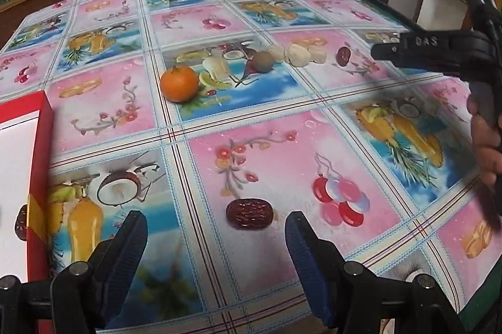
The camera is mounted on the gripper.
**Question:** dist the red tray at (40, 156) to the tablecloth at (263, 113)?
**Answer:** 0.19 meters

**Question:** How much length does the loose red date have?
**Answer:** 0.03 meters

